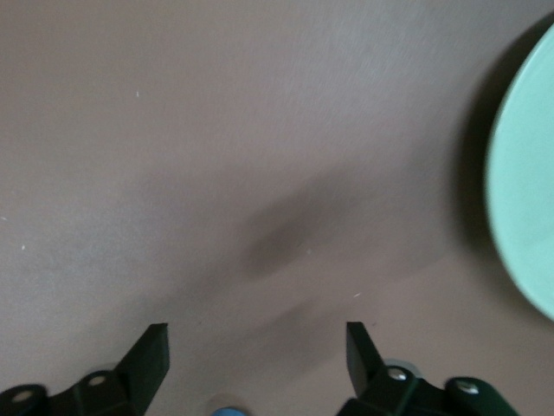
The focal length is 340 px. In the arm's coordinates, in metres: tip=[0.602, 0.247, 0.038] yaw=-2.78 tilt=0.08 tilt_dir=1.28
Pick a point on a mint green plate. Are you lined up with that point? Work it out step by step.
Mint green plate: at (528, 199)
Going straight down, the gripper lands at: (264, 294)
Gap right in the picture ~ 0.151 m
Gap up in the picture ~ 0.058 m
Picture right, in the arm's axes = (cos(yaw), sin(yaw)) = (cos(-2.78), sin(-2.78)) = (-0.935, -0.354)
Picture up, in the arm's axes = (-sin(yaw), cos(yaw)) = (0.354, -0.935)
Move = gap right * picture right + gap up * picture up = 0.151 * (-0.935, -0.354) + 0.058 * (0.354, -0.935) = (-0.121, -0.108) m
New position = tip + move = (0.602, 0.247) + (-0.121, -0.108) = (0.481, 0.139) m
Distance to move = sqrt((-0.121)**2 + (-0.108)**2) = 0.162 m
Lined up (within 0.02 m)? 0.162 >= 0.02, so no
